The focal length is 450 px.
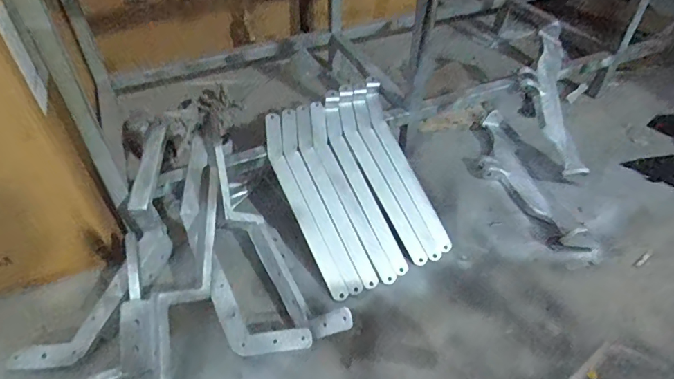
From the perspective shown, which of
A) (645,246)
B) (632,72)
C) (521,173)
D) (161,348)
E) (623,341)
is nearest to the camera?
(161,348)

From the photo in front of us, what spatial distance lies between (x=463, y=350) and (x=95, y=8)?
47.26 inches

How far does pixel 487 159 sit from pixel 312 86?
0.576m

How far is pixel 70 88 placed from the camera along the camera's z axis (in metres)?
0.657

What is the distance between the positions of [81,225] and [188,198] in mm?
180

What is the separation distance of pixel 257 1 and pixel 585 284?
1.095 m

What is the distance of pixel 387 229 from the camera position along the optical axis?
2.890 ft

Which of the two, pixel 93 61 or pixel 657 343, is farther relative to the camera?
pixel 93 61

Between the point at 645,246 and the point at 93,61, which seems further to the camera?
the point at 93,61

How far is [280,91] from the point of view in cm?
135.3

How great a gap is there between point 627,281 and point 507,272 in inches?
8.36

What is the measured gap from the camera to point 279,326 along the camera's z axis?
76.9cm

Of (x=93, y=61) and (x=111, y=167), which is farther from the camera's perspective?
(x=93, y=61)

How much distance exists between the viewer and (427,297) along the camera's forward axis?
0.823 m

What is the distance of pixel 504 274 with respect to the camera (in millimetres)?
850

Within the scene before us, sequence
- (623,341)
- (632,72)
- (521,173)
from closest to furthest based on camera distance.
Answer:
(623,341) → (521,173) → (632,72)

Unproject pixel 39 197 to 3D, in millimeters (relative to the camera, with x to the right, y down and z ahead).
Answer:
(-463, 12, 700)

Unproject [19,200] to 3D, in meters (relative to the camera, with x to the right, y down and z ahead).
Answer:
(-0.487, 0.016, 0.690)

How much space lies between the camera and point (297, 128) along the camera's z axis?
928 mm

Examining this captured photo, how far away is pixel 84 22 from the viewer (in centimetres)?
103.2

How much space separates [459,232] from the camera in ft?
2.998

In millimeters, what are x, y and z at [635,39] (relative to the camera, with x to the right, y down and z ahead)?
(934, -468, 1407)

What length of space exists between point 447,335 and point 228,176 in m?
0.496
